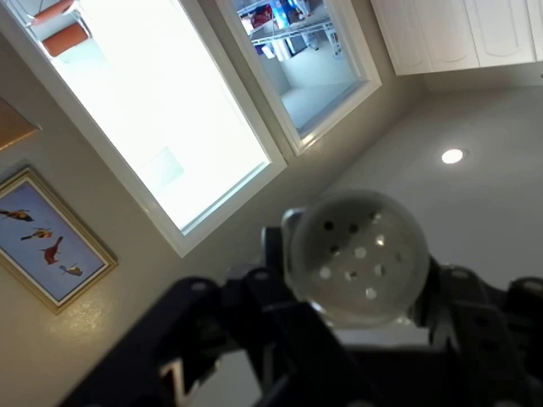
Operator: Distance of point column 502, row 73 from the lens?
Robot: 2.99 meters
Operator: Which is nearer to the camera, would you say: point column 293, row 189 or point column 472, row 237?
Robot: Point column 472, row 237
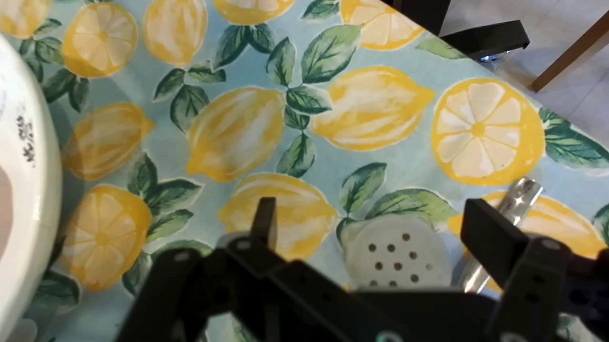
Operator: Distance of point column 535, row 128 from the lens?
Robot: 0.24 meters
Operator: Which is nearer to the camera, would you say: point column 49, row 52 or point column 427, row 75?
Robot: Point column 427, row 75
